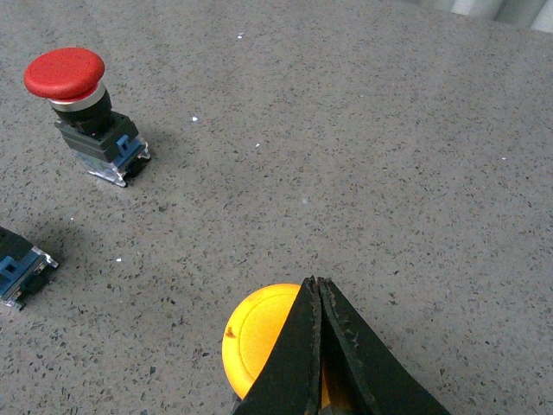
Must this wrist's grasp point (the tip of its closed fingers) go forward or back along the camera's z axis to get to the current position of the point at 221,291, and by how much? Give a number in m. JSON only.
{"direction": "forward", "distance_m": 0.087}

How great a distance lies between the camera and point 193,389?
161 mm

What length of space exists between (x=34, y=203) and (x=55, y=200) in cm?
1.3

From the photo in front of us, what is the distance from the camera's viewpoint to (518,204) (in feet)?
0.732

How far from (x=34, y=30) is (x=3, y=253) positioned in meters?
0.281

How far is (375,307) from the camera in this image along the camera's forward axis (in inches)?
7.25

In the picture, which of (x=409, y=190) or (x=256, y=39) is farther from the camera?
(x=256, y=39)

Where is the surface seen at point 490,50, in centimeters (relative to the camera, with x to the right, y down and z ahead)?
(19.9, -15.0, 31.8)

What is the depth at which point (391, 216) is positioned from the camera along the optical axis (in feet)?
0.709

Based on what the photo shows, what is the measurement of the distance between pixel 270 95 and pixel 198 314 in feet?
0.595

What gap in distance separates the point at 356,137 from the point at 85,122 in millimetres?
176

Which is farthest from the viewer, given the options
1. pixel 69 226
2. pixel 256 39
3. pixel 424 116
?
pixel 256 39

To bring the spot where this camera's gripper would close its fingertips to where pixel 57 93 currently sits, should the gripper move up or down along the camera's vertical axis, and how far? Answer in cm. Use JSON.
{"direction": "up", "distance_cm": 7.9}

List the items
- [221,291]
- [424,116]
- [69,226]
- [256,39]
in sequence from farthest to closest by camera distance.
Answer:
[256,39], [424,116], [69,226], [221,291]

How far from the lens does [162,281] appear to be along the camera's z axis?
0.190 m

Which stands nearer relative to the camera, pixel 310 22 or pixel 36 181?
pixel 36 181

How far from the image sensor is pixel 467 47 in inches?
12.58

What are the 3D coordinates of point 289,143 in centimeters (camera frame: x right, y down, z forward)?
(0.9, -4.9, 24.9)

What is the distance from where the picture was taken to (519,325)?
0.180 meters

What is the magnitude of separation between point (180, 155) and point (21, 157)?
0.112 metres

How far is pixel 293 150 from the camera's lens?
0.246 meters

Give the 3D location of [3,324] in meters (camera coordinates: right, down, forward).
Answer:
(-0.141, 0.058, 0.176)

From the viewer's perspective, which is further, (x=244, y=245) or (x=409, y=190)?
(x=409, y=190)

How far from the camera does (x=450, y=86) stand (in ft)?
0.944

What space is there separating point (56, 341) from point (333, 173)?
18.7 centimetres

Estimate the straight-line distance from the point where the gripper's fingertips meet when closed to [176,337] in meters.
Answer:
0.103

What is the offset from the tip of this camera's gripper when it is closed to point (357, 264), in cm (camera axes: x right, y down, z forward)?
(3.8, 0.8, 9.8)
